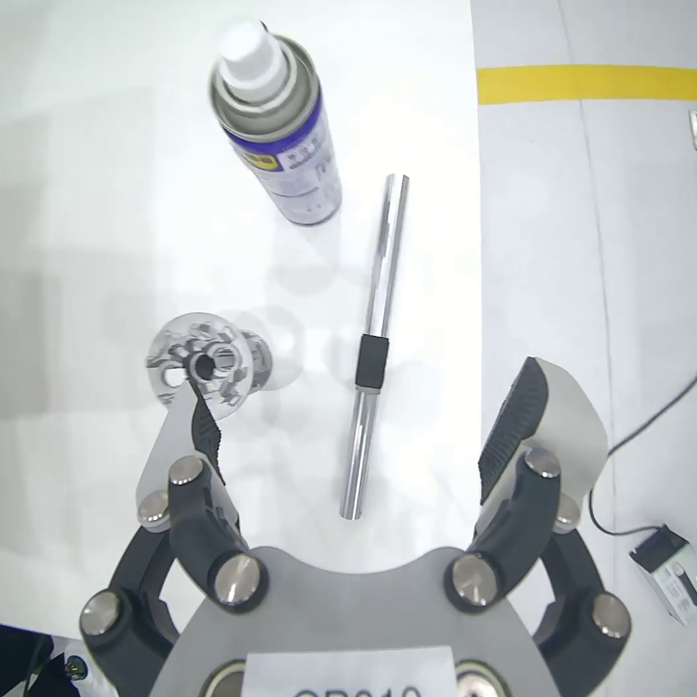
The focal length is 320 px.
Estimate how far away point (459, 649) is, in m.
0.056
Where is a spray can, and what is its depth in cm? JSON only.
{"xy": [282, 132], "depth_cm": 12.4}
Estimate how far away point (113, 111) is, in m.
0.214
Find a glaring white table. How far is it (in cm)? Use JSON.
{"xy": [78, 198], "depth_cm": 21.9}
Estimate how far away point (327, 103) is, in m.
0.214
